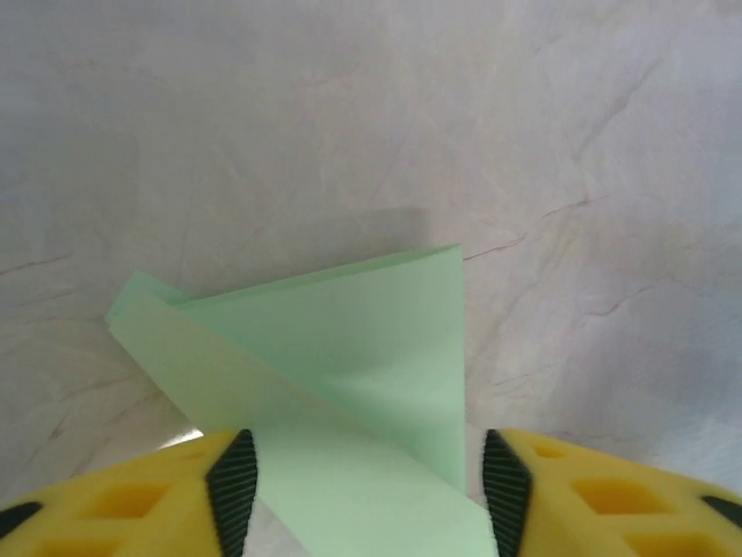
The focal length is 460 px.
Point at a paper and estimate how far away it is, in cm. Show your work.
Position in the image: (351, 496)
Endpoints: (261, 497), (323, 402)
Size in the image = sqrt((323 - 261)^2 + (497 - 402)^2) = 113 px
Real size ≈ 2.8 cm
Depth = focal length * real size / size in the image = 460 * 2.8 / 113 = 11.4 cm
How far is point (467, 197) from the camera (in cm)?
13.5
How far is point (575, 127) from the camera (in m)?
0.157
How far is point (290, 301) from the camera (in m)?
0.102
